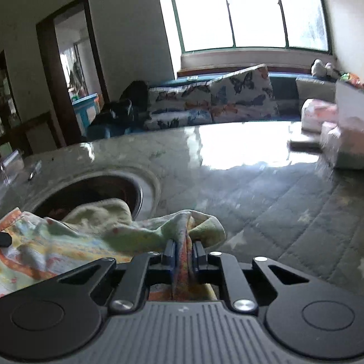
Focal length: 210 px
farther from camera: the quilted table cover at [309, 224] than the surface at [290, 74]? no
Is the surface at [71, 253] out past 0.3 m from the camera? no
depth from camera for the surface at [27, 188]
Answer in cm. 43 cm
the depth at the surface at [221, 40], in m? 2.24 m
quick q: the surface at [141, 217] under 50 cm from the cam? yes
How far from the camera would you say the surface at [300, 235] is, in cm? 19 cm
